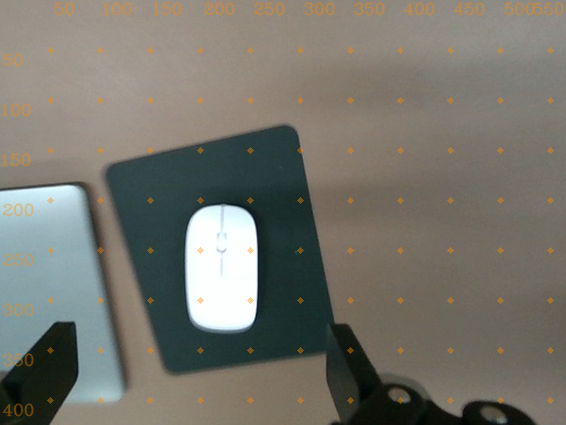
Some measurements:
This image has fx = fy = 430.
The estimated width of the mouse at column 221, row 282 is 58 mm.
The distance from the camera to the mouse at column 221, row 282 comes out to 346 mm.
